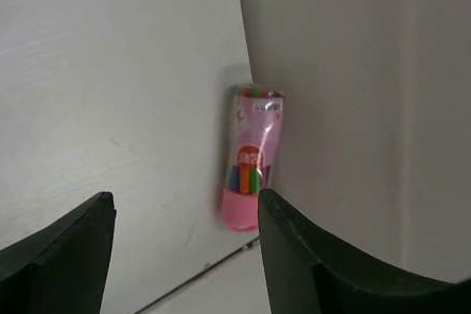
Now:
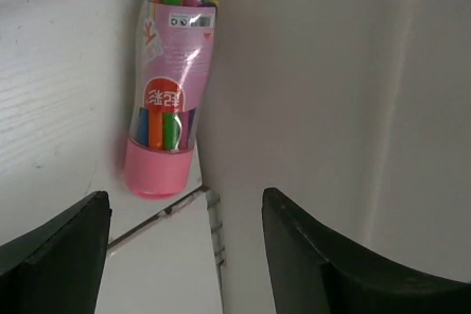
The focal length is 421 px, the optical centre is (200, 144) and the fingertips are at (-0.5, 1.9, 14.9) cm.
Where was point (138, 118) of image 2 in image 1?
[231, 173]
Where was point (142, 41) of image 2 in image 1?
[234, 121]
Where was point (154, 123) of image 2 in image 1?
[243, 176]
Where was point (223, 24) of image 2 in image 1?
[289, 111]
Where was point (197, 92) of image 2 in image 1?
[272, 153]
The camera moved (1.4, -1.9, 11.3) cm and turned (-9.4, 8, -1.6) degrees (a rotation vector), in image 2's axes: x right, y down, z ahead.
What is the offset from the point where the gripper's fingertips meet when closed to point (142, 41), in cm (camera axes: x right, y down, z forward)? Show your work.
Match in image 1: (234, 121)
Lens distortion: small
Without the rotation = (234, 121) rotated by (9.4, -8, 1.6) degrees = (177, 51)
Parallax in x = 177 - 142 = 35 px
Pixels from centre = 177 - 200 = -23 px
Depth = (focal length * move right - pixels from centre * move ahead) / parallax = (421 * 1.4 - (-23) * 11.3) / 35 = (589.4 - (-259.9)) / 35 = 849.3 / 35 = 24.3 cm
Right of the camera = (x - centre x) * depth / focal length = (142 - 200) * 24.3 / 421 = -3.3 cm
Down from the camera = (y - centre y) * depth / focal length = (41 - 144) * 24.3 / 421 = -5.9 cm
From the fingertips = (right, down, depth) - fingertips = (-3.3, -5.9, 24.3) - (-0.5, 1.9, 14.9) = (-2.8, -7.8, 9.4) cm
Between the fingers? no
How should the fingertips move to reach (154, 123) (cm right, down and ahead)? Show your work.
Match in image 1: (243, 176)
Lens distortion: small
Without the rotation = (243, 176) rotated by (9.4, -8, 1.6) degrees = (184, 107)
Parallax in x = 184 - 154 = 30 px
Pixels from centre = 184 - 200 = -16 px
Depth = (focal length * move right - pixels from centre * move ahead) / parallax = (421 * 1.4 - (-16) * 11.3) / 30 = (589.4 - (-180.8)) / 30 = 770.2 / 30 = 25.7 cm
Right of the camera = (x - centre x) * depth / focal length = (154 - 200) * 25.7 / 421 = -2.8 cm
Down from the camera = (y - centre y) * depth / focal length = (123 - 144) * 25.7 / 421 = -1.3 cm
From the fingertips = (right, down, depth) - fingertips = (-2.8, -1.3, 25.7) - (-0.5, 1.9, 14.9) = (-2.3, -3.2, 10.8) cm
Between the fingers? no
